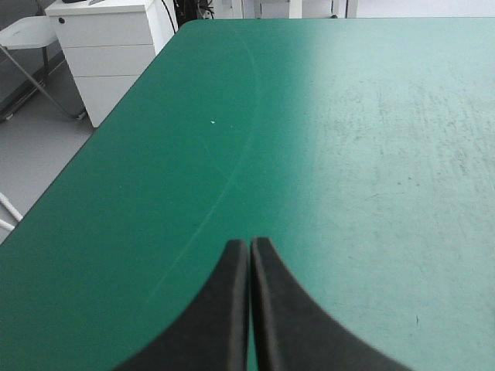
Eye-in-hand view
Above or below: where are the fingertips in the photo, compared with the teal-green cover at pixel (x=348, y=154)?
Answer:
Below
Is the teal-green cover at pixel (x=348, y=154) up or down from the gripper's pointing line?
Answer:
Down
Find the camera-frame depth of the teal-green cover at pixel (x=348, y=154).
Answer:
0.418 m
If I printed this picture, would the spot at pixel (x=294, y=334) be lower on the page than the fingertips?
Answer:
Yes
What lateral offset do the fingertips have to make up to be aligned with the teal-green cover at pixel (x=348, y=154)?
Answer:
Right: 0.114 m
